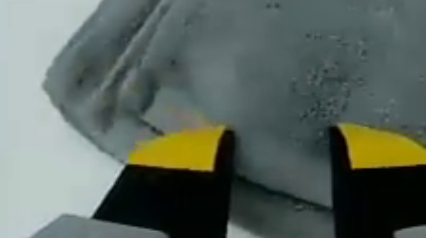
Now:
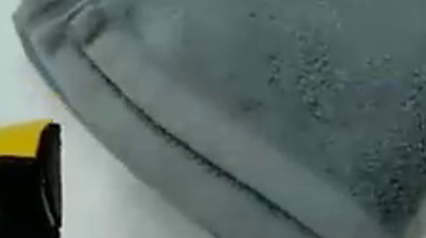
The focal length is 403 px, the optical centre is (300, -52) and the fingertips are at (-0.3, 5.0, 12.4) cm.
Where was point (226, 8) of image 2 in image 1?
[271, 32]
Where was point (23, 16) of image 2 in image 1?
[58, 89]
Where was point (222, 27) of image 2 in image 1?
[273, 56]
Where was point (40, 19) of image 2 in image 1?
[81, 92]
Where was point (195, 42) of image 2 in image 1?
[252, 80]
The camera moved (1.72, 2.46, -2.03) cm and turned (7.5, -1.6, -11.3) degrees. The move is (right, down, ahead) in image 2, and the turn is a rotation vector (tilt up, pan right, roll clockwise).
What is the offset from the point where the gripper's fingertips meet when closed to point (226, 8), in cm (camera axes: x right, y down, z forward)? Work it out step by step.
In image 1: (271, 32)
Lens distortion: small
Corrected for the turn = (271, 32) rotated by (-7.5, 1.6, 11.3) degrees = (260, 82)
Shift in y = 82 - 8 = 74 px
Pixels from centre = 82 - (-52) = 134 px
Depth = (focal length × move down - pixels from centre × move ahead) / shift = (403 × 2.46 - 134 × (-2.03)) / 74 = (991.38 - (-272.02)) / 74 = 1263.4 / 74 = 17.1 cm
Right of the camera = (x - centre x) × depth / focal length = (226 - 300) × 17.1 / 403 = -3.1 cm
Down from the camera = (y - centre y) × depth / focal length = (8 - (-52)) × 17.1 / 403 = 2.5 cm
Offset = (right, down, depth) - fingertips = (-3.1, 2.5, 17.1) - (-0.3, 5.0, 12.4) = (-2.8, -2.5, 4.7) cm
Between the fingers? no
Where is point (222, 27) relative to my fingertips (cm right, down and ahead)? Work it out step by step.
In image 1: (273, 56)
Lens distortion: small
Corrected for the turn = (273, 56) rotated by (-7.5, 1.6, 11.3) degrees = (256, 108)
Shift in y = 108 - 27 = 81 px
Pixels from centre = 108 - (-52) = 160 px
Depth = (focal length × move down - pixels from centre × move ahead) / shift = (403 × 2.46 - 160 × (-2.03)) / 81 = (991.38 - (-324.8)) / 81 = 1316.18 / 81 = 16.2 cm
Right of the camera ≈ -3.3 cm
Down from the camera ≈ 3.3 cm
Offset = (right, down, depth) - fingertips = (-3.3, 3.3, 16.2) - (-0.3, 5.0, 12.4) = (-3.0, -1.7, 3.8) cm
Between the fingers? no
